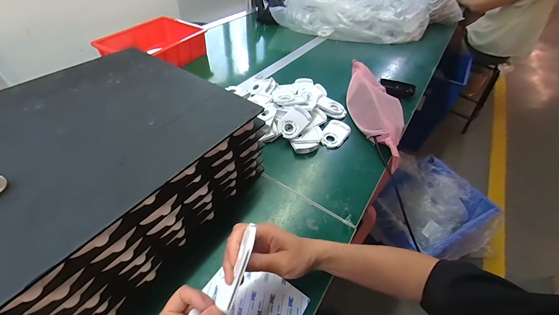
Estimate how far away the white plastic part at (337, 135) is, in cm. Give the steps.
Edge pixels: (343, 122), (326, 147)
True size ~ 7.5 cm
Size in the image = sqrt((343 - 326)**2 + (147 - 122)**2) = 30 px
Focal length ~ 240 px
Depth = focal length * true size / size in the image = 240 * 7.5 / 30 = 60.0 cm
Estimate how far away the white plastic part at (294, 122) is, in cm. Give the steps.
Edge pixels: (307, 110), (283, 137)
True size ~ 8.6 cm
Size in the image = sqrt((307 - 283)**2 + (137 - 110)**2) = 36 px
Depth = focal length * true size / size in the image = 240 * 8.6 / 36 = 57.3 cm
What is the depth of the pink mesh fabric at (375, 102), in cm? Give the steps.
Edge pixels: (353, 59), (398, 156)
True size ~ 28.7 cm
Size in the image = sqrt((398 - 353)**2 + (156 - 59)**2) = 107 px
Depth = focal length * true size / size in the image = 240 * 28.7 / 107 = 64.4 cm
